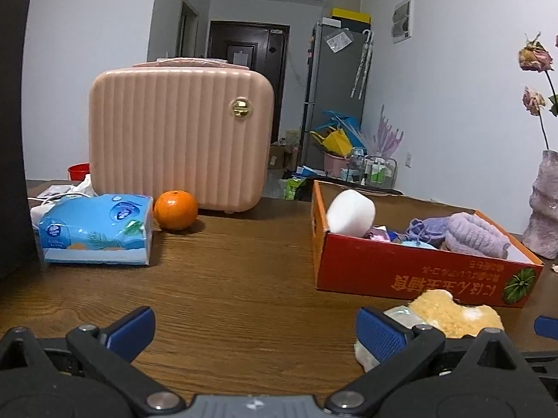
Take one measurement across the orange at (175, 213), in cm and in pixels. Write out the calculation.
Physical size ≈ 5.9 cm
Edge pixels: (175, 190), (175, 230)
Size in the image = 230 − 190 = 40 px
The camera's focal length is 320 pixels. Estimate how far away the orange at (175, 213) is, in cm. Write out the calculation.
Depth = focal length × physical size ÷ size in the image = 320 × 5.9 ÷ 40 = 47.2 cm
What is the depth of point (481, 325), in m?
0.212
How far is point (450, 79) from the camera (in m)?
1.287
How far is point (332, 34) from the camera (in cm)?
254.2
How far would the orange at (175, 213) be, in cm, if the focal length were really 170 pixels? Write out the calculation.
Depth = focal length × physical size ÷ size in the image = 170 × 5.9 ÷ 40 = 25.1 cm
